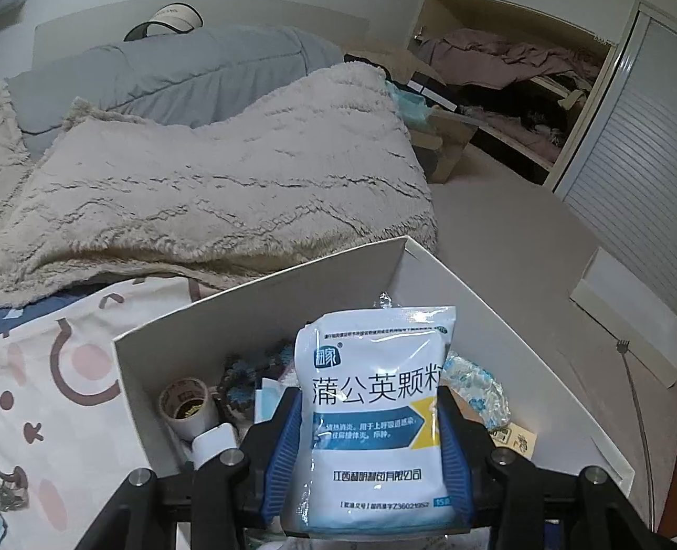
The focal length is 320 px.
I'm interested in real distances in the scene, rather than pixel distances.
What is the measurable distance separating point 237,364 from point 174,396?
0.196 ft

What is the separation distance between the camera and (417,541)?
0.137 meters

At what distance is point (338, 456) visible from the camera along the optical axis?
3.85 inches

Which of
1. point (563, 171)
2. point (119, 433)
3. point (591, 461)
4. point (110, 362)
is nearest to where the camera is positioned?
point (591, 461)

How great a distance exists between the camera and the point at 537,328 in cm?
42.8

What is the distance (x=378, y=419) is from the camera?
0.102 meters

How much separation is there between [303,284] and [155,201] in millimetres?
224

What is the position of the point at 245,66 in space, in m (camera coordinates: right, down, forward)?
(-0.214, -0.472, 0.595)

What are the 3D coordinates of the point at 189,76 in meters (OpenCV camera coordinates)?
(-0.319, -0.428, 0.537)

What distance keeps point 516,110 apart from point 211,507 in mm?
1370

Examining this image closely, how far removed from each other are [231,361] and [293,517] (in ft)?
0.574

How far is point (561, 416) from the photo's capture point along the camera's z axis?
0.197 metres

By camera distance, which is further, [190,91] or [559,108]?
[559,108]

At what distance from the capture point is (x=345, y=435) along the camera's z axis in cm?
10.1

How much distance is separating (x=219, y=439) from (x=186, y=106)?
0.643 metres

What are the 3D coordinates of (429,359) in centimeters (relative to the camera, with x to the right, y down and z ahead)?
(3.3, 3.1, 11.2)

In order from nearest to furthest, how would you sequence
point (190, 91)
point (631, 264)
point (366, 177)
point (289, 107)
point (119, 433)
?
point (119, 433)
point (366, 177)
point (289, 107)
point (190, 91)
point (631, 264)

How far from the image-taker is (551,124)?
917 millimetres

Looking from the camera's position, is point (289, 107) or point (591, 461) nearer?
point (591, 461)

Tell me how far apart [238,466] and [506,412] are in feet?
0.745

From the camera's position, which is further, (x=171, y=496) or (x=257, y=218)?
(x=257, y=218)

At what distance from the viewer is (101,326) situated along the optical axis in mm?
262

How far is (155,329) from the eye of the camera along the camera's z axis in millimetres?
183
